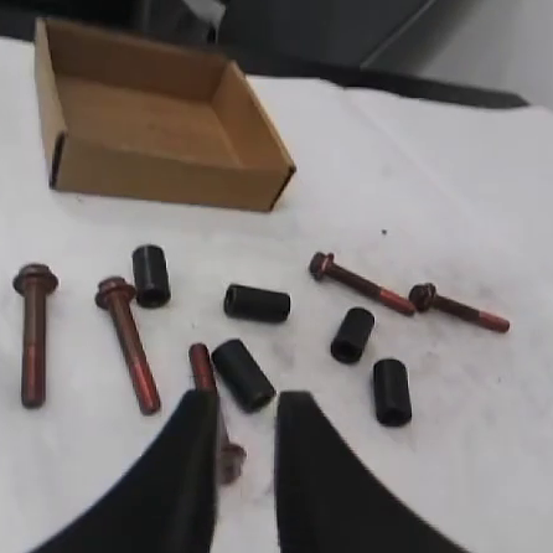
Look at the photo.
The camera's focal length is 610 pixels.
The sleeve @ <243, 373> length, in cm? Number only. 3.6
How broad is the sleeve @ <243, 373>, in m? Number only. 0.018
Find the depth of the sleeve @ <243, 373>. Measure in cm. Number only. 28.5
